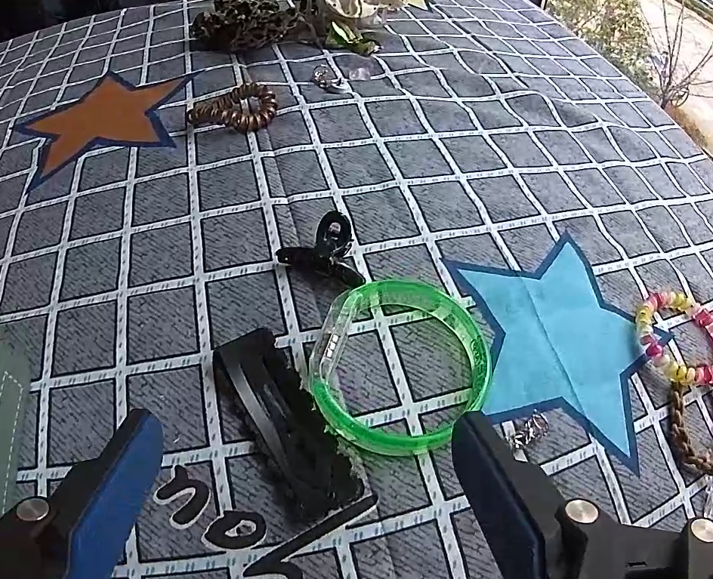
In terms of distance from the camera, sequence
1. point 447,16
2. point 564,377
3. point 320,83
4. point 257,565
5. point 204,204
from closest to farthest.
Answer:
point 257,565 → point 564,377 → point 204,204 → point 320,83 → point 447,16

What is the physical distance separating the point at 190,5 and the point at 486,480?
54.7 cm

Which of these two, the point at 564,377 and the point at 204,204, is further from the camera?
the point at 204,204

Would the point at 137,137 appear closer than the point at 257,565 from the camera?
No

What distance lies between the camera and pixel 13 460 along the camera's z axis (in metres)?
0.14

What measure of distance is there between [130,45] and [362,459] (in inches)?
16.83

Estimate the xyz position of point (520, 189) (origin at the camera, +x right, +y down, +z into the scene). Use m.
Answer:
(0.102, -0.062, 0.272)

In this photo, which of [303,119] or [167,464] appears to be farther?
[303,119]

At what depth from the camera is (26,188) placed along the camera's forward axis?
9.76 inches

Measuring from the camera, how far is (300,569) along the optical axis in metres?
0.14

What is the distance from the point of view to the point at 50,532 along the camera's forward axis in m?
0.06

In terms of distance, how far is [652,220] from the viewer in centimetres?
27.1

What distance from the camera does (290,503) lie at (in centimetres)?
15.8

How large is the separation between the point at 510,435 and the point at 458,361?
40mm

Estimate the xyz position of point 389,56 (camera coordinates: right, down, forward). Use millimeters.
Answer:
(32, -200, 366)

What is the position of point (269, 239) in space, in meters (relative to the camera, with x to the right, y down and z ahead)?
(-0.044, -0.025, 0.232)

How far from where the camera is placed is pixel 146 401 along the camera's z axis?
17.5 cm

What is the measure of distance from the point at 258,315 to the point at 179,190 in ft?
0.33

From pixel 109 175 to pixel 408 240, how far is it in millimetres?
187

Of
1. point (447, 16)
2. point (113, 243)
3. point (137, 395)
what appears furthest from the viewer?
point (447, 16)

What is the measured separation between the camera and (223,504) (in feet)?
0.51

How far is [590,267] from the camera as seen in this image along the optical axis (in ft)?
0.78

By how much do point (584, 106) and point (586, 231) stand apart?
16.8 centimetres
